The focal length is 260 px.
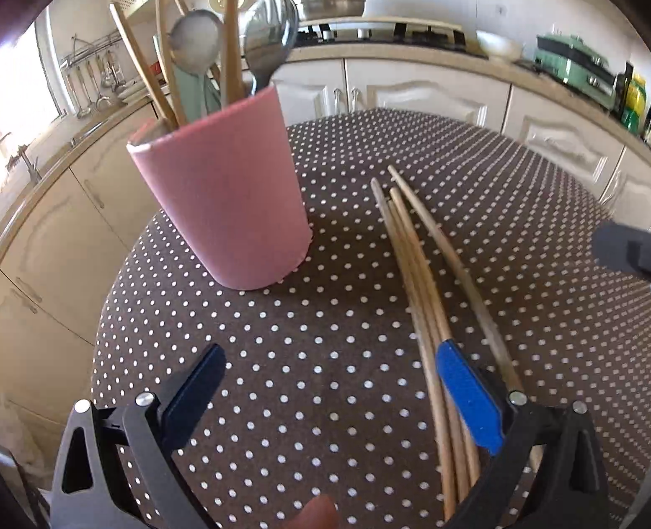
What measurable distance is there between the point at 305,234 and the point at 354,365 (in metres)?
0.089

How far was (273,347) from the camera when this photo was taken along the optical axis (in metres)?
0.138

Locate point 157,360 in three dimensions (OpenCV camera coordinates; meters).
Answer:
(-0.113, 0.063, 0.137)

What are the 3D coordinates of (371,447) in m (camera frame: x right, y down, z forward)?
(0.022, 0.088, 0.100)

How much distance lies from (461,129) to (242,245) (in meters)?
0.321

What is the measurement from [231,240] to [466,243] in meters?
0.156

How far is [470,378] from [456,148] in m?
0.261

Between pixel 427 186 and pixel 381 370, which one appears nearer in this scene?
pixel 381 370

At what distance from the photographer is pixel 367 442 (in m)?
0.102

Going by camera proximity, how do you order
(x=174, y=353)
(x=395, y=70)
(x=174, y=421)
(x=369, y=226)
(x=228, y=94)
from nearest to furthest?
(x=174, y=421)
(x=228, y=94)
(x=174, y=353)
(x=369, y=226)
(x=395, y=70)

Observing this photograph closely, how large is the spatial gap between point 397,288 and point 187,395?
0.125m

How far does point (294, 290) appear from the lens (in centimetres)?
16.0

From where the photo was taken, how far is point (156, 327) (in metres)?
0.152

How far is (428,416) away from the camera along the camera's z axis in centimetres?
10.4

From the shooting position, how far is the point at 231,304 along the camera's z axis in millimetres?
158

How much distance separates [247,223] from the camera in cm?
12.4

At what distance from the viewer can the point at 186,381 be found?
0.256 feet

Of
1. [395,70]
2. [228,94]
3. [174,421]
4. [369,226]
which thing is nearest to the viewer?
[174,421]

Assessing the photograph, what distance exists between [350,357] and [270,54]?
6.62 inches

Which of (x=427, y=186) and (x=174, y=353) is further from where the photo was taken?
(x=427, y=186)

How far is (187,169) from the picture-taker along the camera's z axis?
90 mm

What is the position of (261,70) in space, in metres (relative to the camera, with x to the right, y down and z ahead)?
(-0.034, -0.102, 0.105)

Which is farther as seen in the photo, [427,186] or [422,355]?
[427,186]
